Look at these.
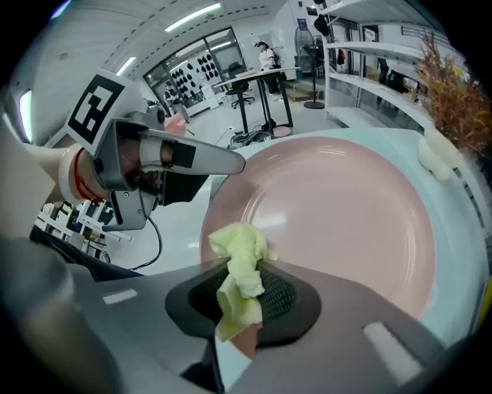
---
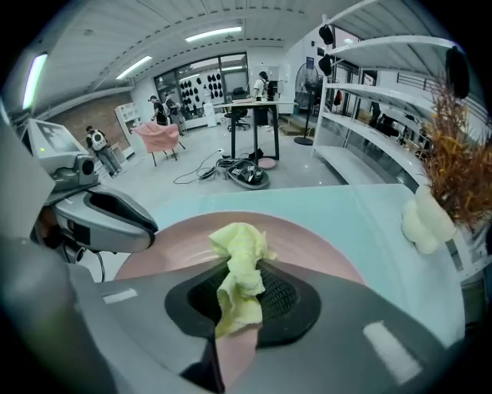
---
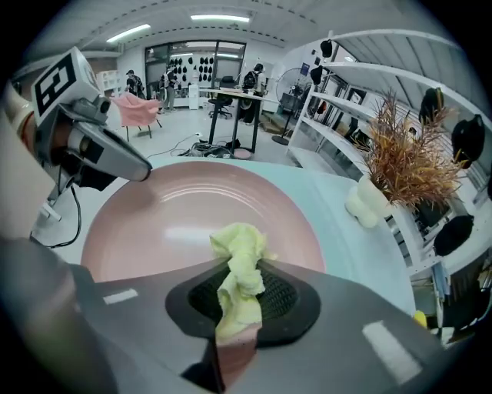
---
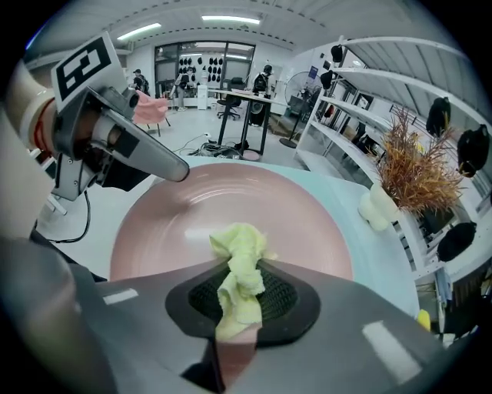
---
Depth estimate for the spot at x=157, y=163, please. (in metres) Around 0.09 m
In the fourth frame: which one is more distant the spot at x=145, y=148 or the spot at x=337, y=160 The spot at x=337, y=160
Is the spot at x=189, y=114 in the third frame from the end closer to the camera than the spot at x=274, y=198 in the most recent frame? No
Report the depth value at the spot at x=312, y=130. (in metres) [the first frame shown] Around 1.24 m
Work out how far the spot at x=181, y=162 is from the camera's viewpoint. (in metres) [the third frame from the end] Around 1.88 m
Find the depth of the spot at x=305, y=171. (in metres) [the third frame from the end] Around 1.33 m
